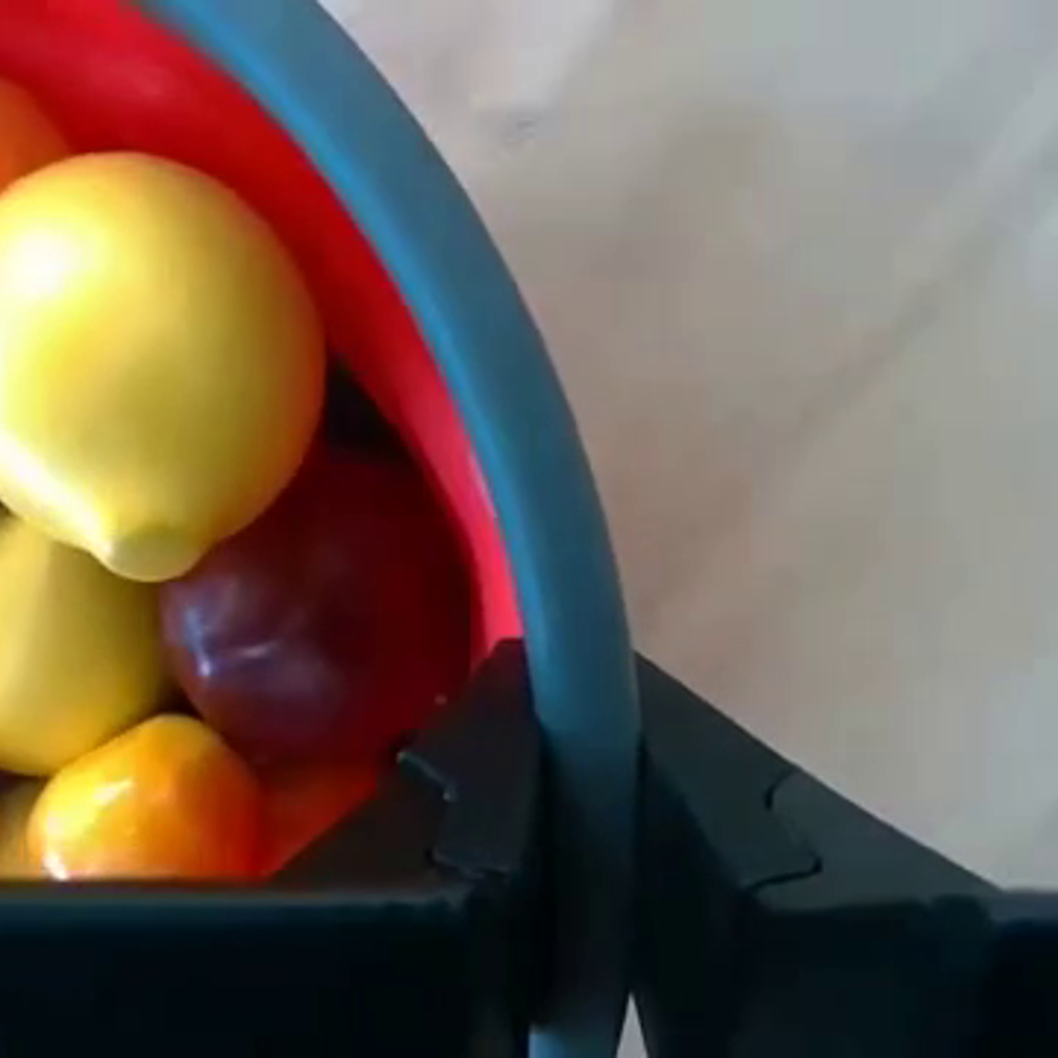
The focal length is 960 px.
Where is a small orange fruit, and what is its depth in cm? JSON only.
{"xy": [148, 812], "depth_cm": 10.7}
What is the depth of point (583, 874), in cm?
7.9
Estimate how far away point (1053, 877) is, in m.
0.14
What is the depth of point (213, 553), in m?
0.11
